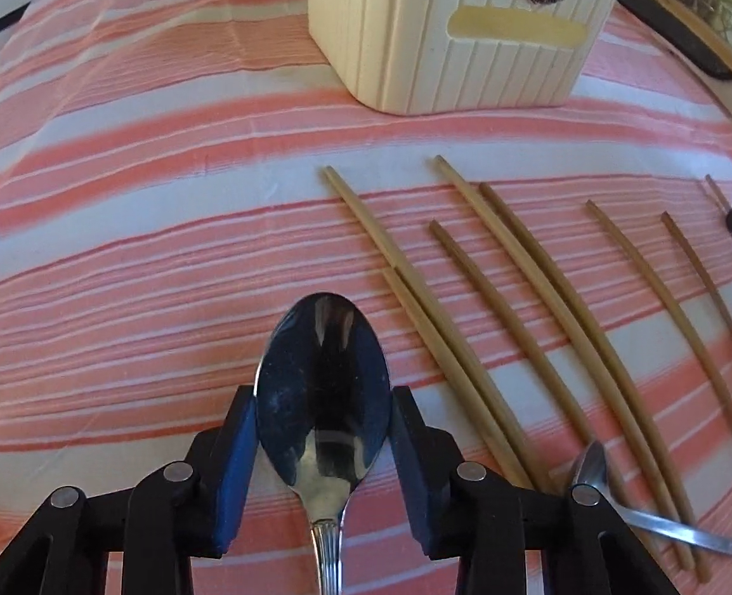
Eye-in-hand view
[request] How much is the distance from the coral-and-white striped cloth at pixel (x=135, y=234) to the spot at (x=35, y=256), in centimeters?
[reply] 5.5 cm
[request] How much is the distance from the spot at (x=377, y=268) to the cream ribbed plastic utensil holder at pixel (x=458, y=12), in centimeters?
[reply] 12.0 cm
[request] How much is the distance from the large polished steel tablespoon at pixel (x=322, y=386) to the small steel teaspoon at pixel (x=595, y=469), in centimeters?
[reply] 8.8 cm
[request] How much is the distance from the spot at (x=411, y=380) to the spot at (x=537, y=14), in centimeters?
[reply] 18.0 cm
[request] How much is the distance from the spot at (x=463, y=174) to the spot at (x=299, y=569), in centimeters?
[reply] 17.1 cm
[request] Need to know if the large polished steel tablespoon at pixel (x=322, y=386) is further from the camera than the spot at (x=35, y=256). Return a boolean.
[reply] false
